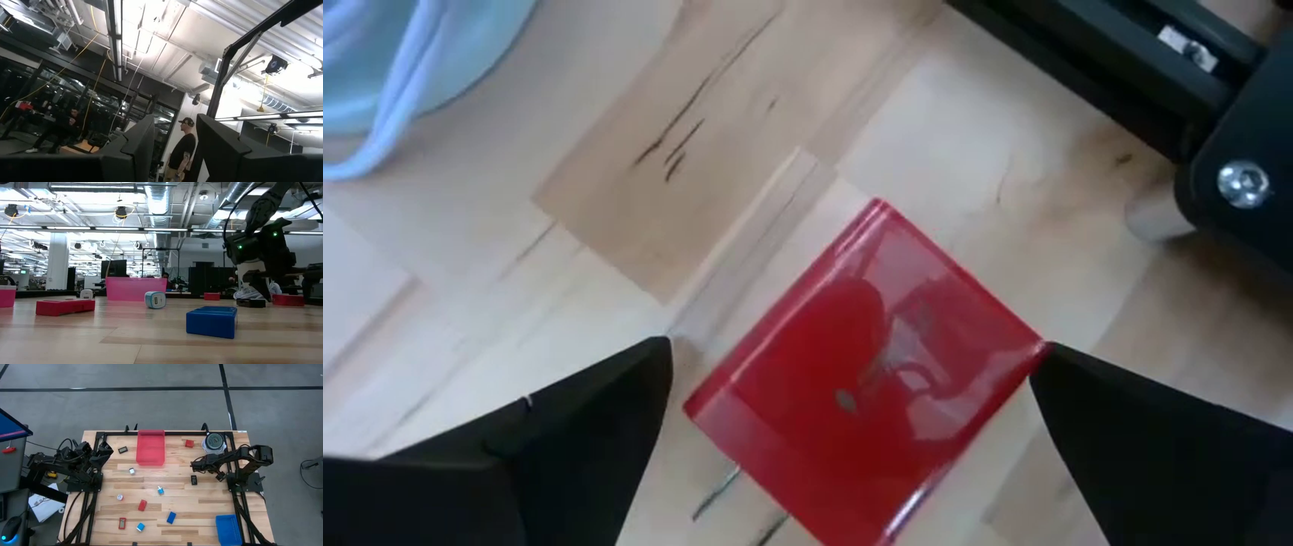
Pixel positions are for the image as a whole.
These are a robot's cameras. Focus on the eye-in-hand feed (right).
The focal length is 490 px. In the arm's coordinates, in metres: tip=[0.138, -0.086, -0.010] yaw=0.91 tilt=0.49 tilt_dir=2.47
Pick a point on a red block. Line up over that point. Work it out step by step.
Red block: pixel (865, 372)
Spot straight below the gripper: (855, 358)
Error right in the picture: about 0.000 m
Error up in the picture: about -0.001 m
Picture right, in the arm's axes = (cos(yaw), sin(yaw)) = (cos(0.91), sin(0.91)) = (0.614, 0.790)
Picture up, in the arm's axes = (-sin(yaw), cos(yaw)) = (-0.790, 0.614)
Move = error right * picture right + error up * picture up = 0.000 * (0.614, 0.790) + (-0.001) * (-0.790, 0.614) = (0.001, -0.001) m
Target = tip + move = (0.138, -0.086) + (0.001, -0.001) = (0.139, -0.087) m
Length of the move = sqrt(0.001^2 + (-0.001)^2) = 0.001 m
Already lined up (within 0.02 m)? 0.001 < 0.02, so yes
